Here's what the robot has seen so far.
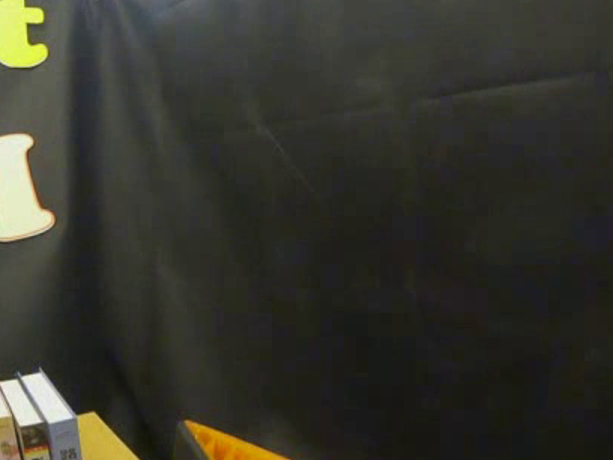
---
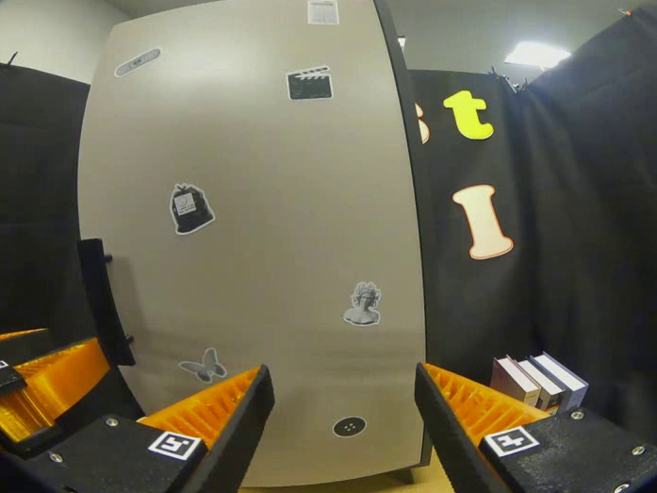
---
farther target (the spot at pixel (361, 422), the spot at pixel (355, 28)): The spot at pixel (361, 422).
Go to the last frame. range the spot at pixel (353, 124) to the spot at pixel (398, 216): 4.6 in.
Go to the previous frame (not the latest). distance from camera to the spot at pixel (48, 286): 37.2 in.
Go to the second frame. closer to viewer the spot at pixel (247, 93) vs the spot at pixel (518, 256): The spot at pixel (247, 93).
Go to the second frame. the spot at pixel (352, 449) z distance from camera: 13.2 in.
